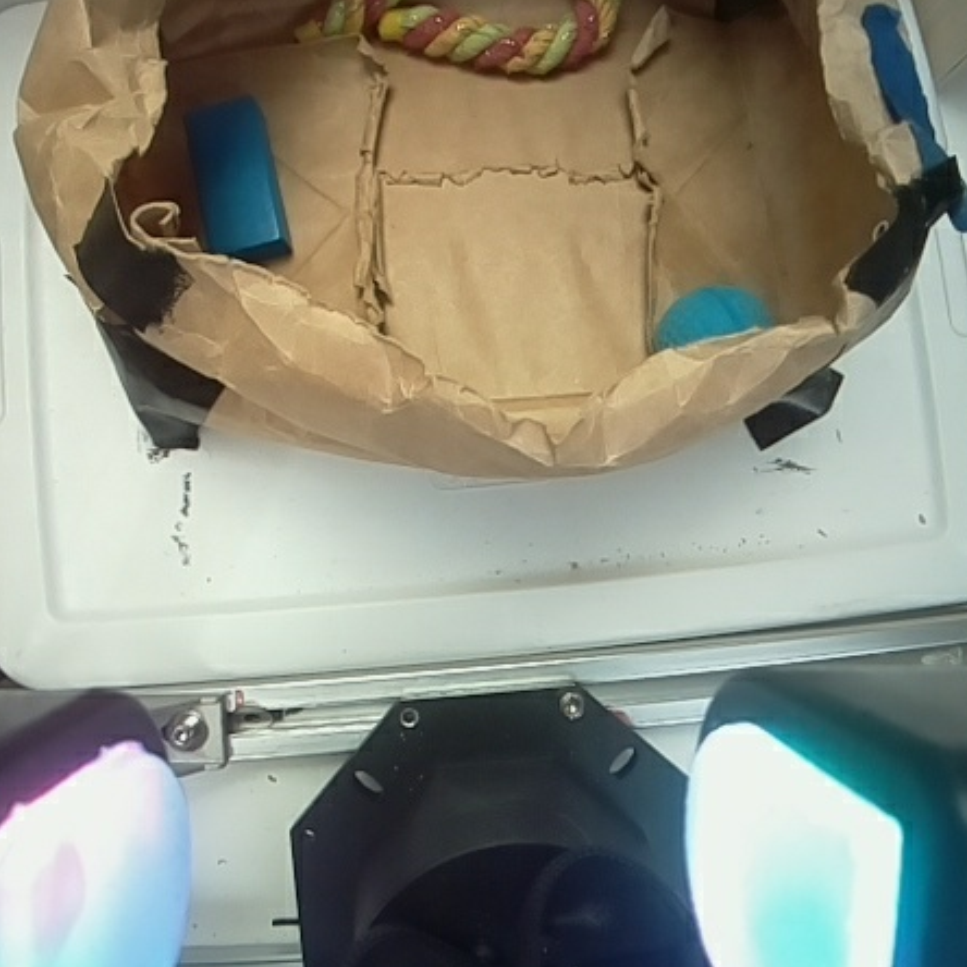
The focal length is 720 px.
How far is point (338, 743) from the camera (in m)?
0.272
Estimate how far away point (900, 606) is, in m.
0.272
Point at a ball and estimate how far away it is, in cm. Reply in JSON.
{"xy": [713, 316], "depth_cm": 24.2}
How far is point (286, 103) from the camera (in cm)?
28.9
